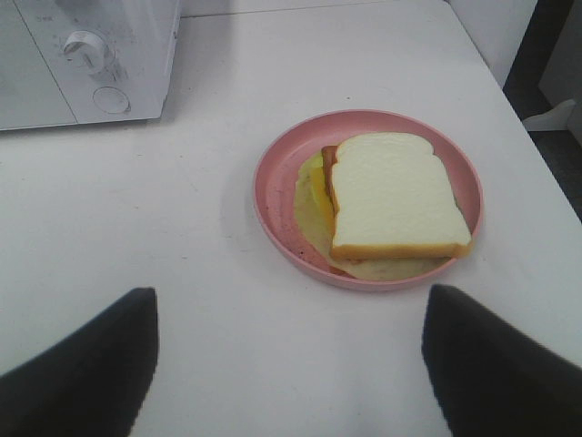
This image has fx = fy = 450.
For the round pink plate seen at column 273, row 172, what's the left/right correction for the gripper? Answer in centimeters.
1.1 cm to the left

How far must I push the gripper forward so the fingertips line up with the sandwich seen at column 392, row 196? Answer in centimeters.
Around 26.0 cm

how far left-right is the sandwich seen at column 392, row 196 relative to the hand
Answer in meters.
0.091 m to the right

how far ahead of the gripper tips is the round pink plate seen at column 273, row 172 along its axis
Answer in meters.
Around 0.340 m

